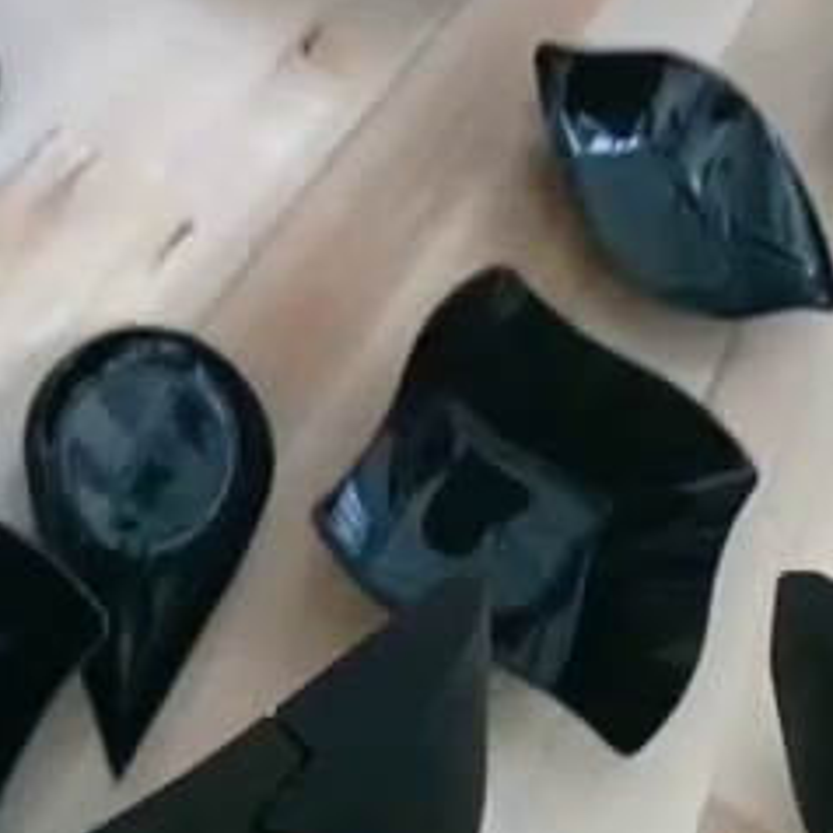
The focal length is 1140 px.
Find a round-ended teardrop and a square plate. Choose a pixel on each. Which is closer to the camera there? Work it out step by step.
Round-ended teardrop: pixel (141, 460), depth ≈ 23.3 cm
Square plate: pixel (537, 495), depth ≈ 27.6 cm
Comparison: 23.3 < 27.6
Closer to the camera: round-ended teardrop
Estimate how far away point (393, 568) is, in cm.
25.0
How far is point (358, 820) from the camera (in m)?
0.061
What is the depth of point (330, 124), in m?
0.298
